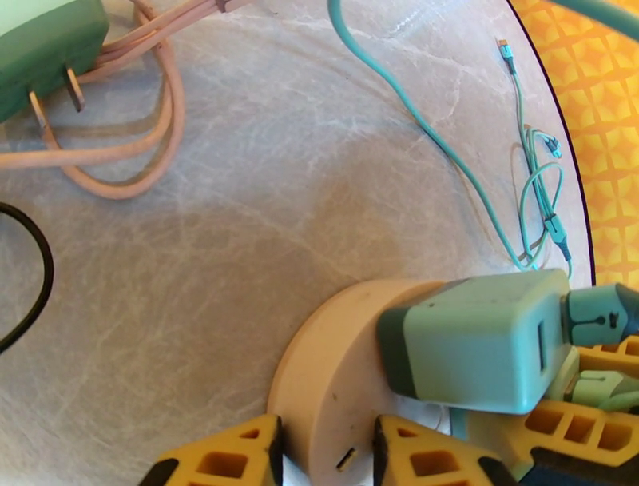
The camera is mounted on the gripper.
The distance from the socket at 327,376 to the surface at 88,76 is 0.115 meters.
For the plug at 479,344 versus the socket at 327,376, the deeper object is the socket.
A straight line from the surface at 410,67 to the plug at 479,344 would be 0.153 meters long.
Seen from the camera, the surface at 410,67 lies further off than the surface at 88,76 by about 0.085 meters.
